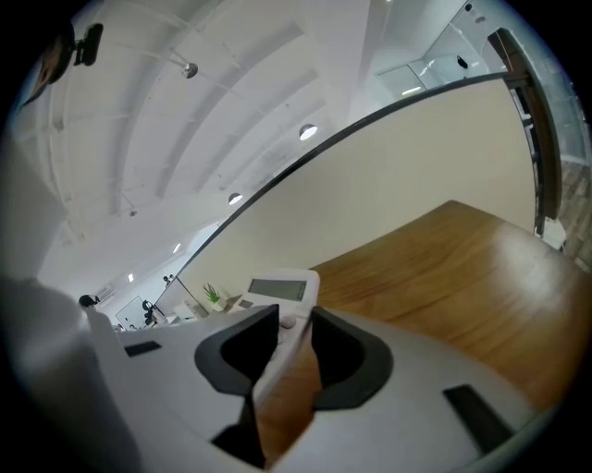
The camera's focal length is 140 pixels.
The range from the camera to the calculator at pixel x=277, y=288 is 12.7 cm.
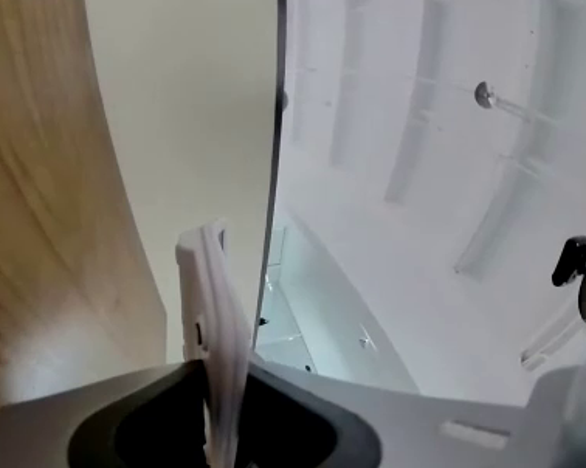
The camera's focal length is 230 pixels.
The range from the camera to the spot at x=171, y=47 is 23.2 cm.
